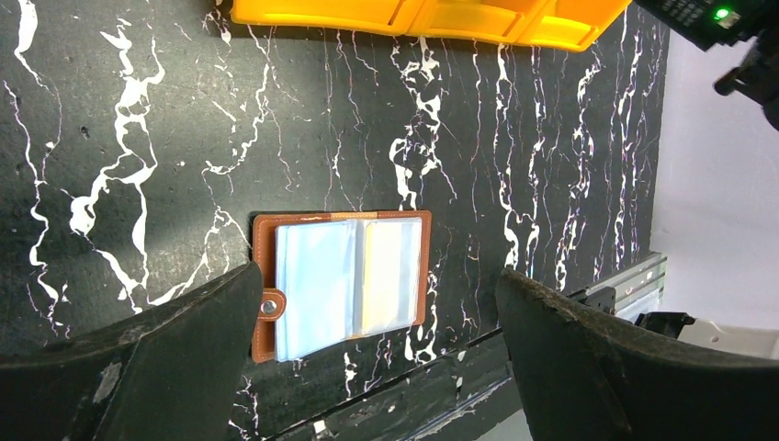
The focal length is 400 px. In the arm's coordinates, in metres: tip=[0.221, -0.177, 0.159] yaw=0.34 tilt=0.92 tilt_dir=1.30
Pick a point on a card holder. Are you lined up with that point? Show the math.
Card holder: pixel (410, 222)
Going straight down, the gripper lands at: (247, 222)
Offset right in the picture ~ 0.134 m
Offset up in the picture ~ -0.011 m
Picture right, in the arm's axes = (cos(yaw), sin(yaw)) = (cos(0.34), sin(0.34)) = (0.943, 0.333)
Picture up, in the arm's axes = (-sin(yaw), cos(yaw)) = (-0.333, 0.943)
Move = offset right * picture right + offset up * picture up = 0.134 * (0.943, 0.333) + (-0.011) * (-0.333, 0.943) = (0.130, 0.034) m
Target = tip + move = (0.221, -0.177) + (0.130, 0.034) = (0.351, -0.143) m
Length of the move = sqrt(0.130**2 + 0.034**2) = 0.134 m
Lined up (within 0.02 m)? 0.134 >= 0.02, so no
